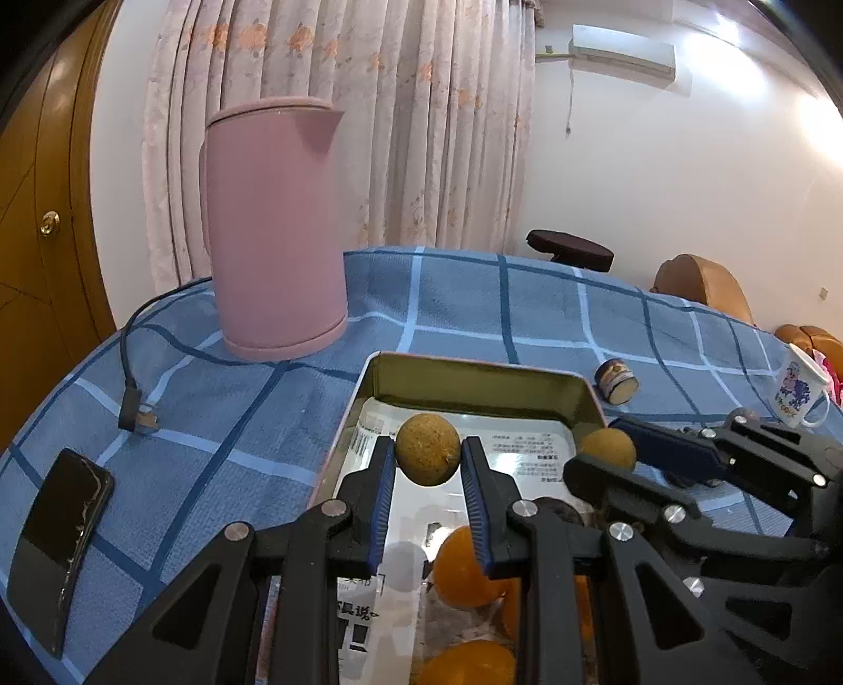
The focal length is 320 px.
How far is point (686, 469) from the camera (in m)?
0.094
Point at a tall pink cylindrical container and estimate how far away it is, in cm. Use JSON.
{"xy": [267, 193], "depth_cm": 20.0}
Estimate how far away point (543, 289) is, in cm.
36.6
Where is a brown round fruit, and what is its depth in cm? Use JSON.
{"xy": [425, 441], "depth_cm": 11.2}
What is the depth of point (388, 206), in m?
1.242
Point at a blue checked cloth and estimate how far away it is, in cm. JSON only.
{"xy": [241, 443], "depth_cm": 18.8}
